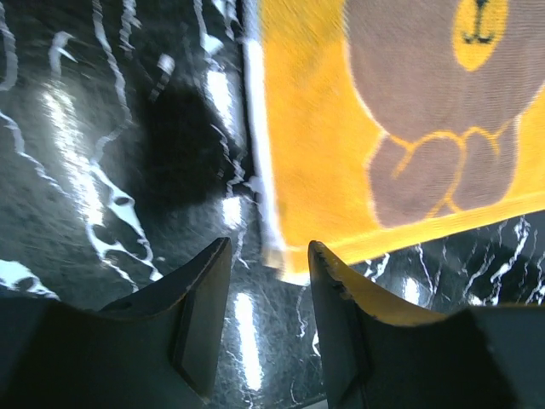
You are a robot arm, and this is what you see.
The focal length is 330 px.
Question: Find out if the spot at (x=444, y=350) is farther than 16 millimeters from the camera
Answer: yes

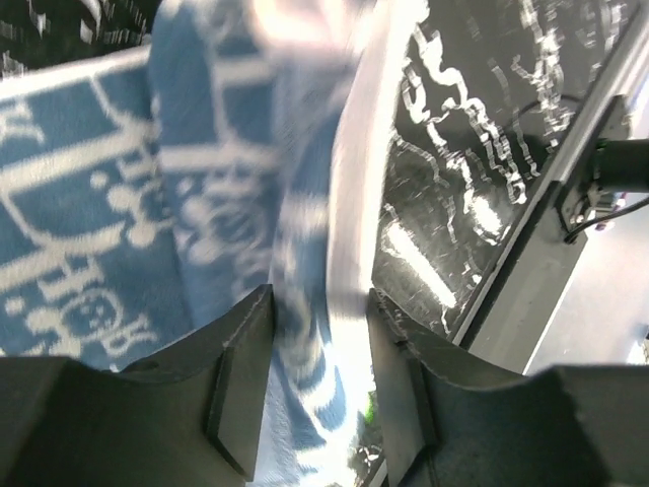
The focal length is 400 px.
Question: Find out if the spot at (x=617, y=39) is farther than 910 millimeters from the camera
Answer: no

